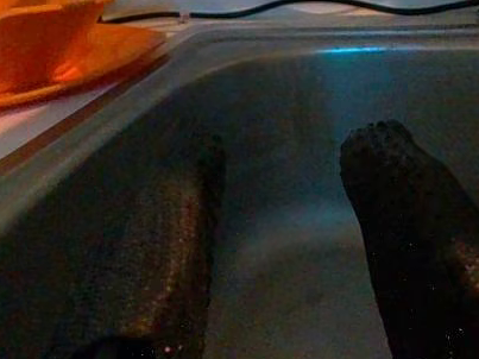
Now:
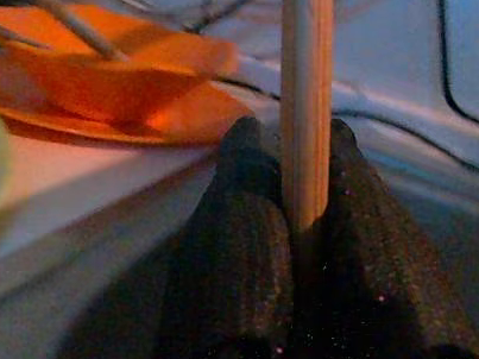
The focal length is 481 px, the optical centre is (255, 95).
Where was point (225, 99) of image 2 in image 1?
[134, 31]
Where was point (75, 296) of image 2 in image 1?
out of view
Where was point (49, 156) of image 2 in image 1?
out of view
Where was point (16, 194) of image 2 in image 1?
out of view
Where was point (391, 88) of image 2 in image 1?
out of view
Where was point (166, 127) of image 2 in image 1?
[76, 74]
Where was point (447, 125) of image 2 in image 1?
out of view
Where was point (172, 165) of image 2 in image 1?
[82, 106]
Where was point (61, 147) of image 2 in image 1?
out of view
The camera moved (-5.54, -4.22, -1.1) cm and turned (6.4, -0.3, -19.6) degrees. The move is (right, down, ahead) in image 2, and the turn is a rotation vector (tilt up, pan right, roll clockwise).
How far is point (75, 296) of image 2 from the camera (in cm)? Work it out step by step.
Match in image 1: out of view, so can't triangulate
Depth ≈ 18.9 cm
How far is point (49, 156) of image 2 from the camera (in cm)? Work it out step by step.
Match in image 1: out of view, so can't triangulate
Depth ≈ 28.0 cm
